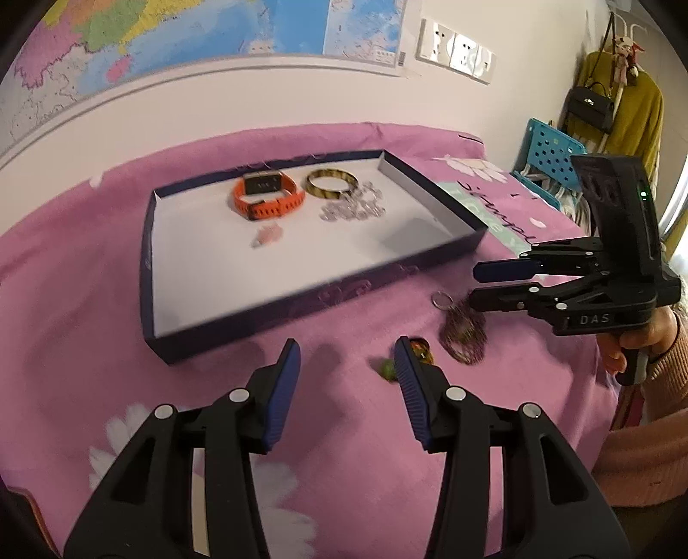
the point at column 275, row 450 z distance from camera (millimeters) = 115
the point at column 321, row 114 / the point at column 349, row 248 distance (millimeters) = 258
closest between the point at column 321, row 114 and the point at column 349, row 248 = point at column 349, row 248
